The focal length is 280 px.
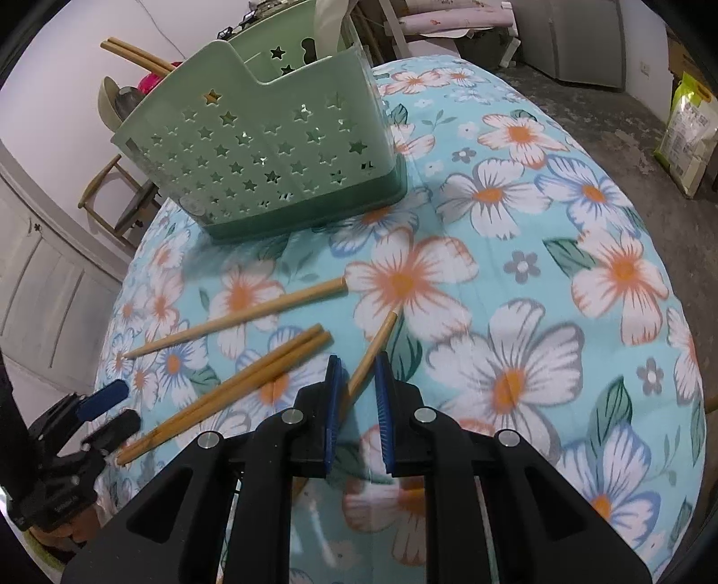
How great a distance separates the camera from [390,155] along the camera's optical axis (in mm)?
153

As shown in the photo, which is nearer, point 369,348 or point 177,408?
point 369,348

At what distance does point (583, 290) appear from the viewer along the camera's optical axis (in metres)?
0.10

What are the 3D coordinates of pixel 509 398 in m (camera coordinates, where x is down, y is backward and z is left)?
(0.040, -0.092, -0.061)

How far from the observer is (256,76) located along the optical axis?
0.309ft

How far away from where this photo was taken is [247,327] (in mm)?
159

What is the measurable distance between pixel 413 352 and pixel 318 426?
5.7 centimetres

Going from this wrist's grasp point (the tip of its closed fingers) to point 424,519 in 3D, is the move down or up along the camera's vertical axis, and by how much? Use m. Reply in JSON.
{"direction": "down", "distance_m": 0.051}

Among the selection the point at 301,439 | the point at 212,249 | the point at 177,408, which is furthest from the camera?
the point at 212,249

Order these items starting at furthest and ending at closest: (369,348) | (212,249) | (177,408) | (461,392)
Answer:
(212,249) → (177,408) → (369,348) → (461,392)

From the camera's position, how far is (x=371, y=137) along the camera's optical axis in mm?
136

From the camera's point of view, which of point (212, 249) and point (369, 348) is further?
point (212, 249)

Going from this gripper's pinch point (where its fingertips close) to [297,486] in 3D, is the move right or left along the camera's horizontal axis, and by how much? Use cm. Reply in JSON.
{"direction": "left", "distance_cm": 2.8}

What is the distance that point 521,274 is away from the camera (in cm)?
11.3

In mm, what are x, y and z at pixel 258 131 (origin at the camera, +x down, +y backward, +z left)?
(-89, -123, 52)

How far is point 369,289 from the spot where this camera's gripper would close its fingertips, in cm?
4.3

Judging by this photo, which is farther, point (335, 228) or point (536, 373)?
point (335, 228)

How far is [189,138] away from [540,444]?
9.07 inches

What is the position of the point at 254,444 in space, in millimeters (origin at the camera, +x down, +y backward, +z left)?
(40, -65, 28)

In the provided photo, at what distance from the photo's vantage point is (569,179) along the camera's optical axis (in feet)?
0.39

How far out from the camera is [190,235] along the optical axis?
0.789 feet

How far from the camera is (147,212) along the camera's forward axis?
3.360 ft

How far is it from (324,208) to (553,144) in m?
0.17

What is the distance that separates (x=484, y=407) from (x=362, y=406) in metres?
0.05

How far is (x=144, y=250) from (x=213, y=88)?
33.3 centimetres

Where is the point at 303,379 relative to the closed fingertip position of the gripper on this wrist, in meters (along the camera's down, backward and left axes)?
(0.004, -0.001, 0.027)

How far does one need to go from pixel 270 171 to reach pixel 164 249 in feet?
0.60
